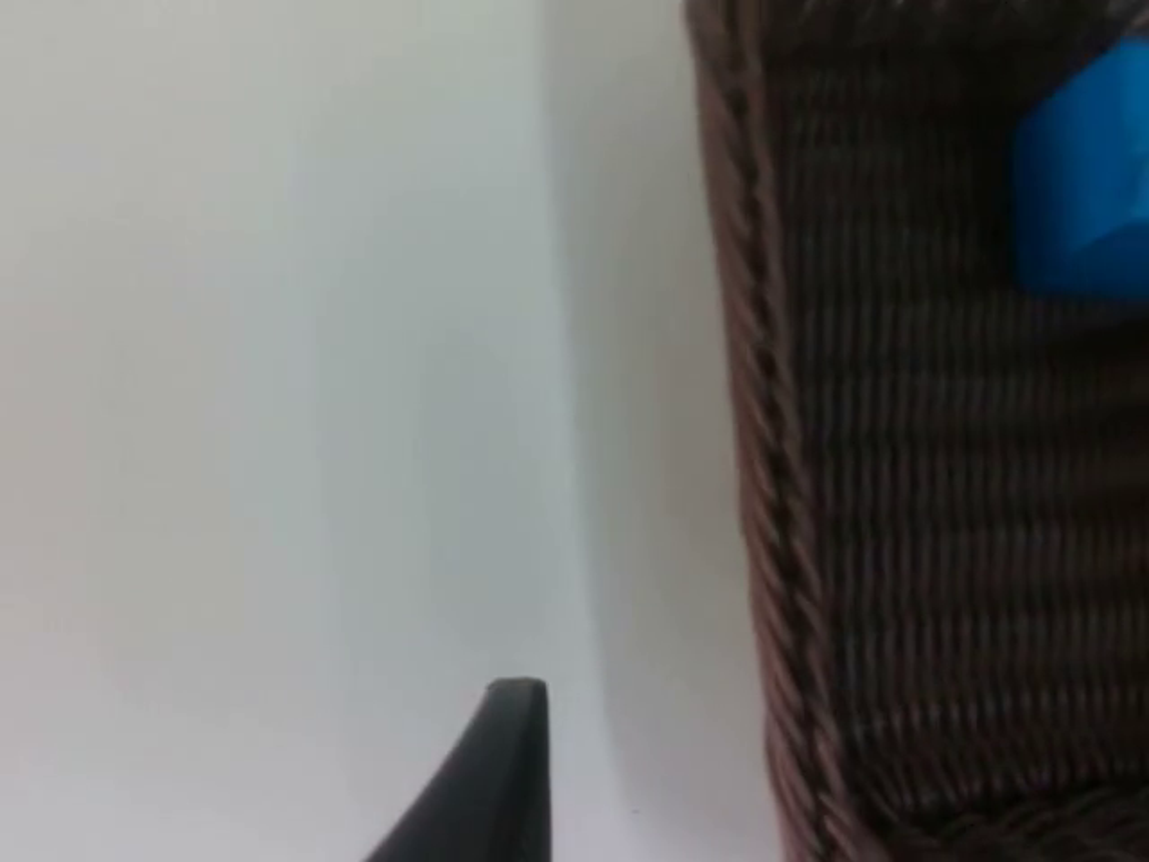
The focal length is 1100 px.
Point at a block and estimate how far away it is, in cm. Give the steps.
Location: (1087, 180)
Edge pixels: (1078, 72), (1078, 295)
Apparent size = 295 - 72 = 223 px
Real size ~ 6.3 cm
Depth = focal length * real size / apparent size = 1100 * 6.3 / 223 = 31.1 cm
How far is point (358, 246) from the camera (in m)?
0.329
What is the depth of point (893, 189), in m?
0.348
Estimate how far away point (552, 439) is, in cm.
32.6
